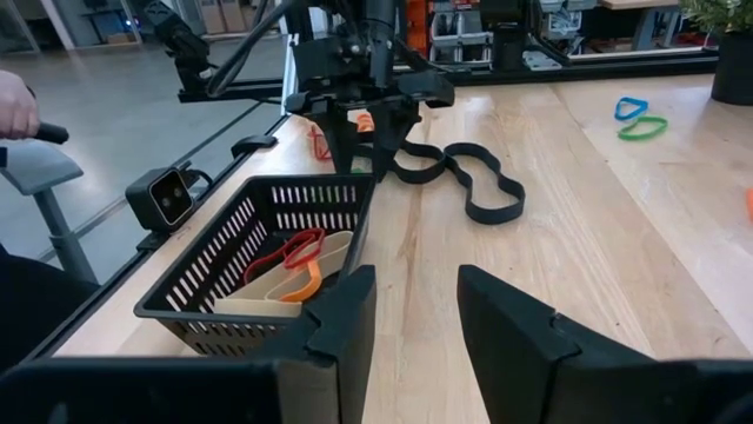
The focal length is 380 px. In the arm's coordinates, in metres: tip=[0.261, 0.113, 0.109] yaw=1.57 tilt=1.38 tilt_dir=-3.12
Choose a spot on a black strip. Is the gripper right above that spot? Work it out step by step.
Black strip: pixel (68, 328)
Spot straight below the gripper: below the picture
Offset right in the picture ≈ -0.249 m
Offset up in the picture ≈ 0.104 m
Picture right, in the arm's axes = (cos(yaw), sin(yaw)) = (cos(1.57), sin(1.57)) = (0.001, 1.000)
Picture up, in the arm's axes = (-sin(yaw), cos(yaw)) = (-1.000, 0.001)
Move = offset right × picture right + offset up × picture up = -0.249 × (0.001, 1.000) + 0.104 × (-1.000, 0.001) = (-0.104, -0.249) m
Goal = tip + move = (0.261, 0.113) + (-0.104, -0.249) = (0.157, -0.136) m
Length of the move = √((-0.104)² + (-0.249)²) = 0.270 m
Lined up (within 0.02 m)? 0.270 ≥ 0.02, so no
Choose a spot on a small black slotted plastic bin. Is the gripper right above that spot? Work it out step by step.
Small black slotted plastic bin: pixel (280, 205)
Spot straight below the gripper: below the picture
Offset right in the picture ≈ -0.105 m
Offset up in the picture ≈ 0.197 m
Picture right, in the arm's axes = (cos(yaw), sin(yaw)) = (cos(1.57), sin(1.57)) = (0.001, 1.000)
Picture up, in the arm's axes = (-sin(yaw), cos(yaw)) = (-1.000, 0.001)
Move = offset right × picture right + offset up × picture up = -0.105 × (0.001, 1.000) + 0.197 × (-1.000, 0.001) = (-0.197, -0.105) m
Goal = tip + move = (0.261, 0.113) + (-0.197, -0.105) = (0.064, 0.008) m
Length of the move = √((-0.197)² + (-0.105)²) = 0.223 m
Lined up (within 0.02 m)? 0.223 ≥ 0.02, so no
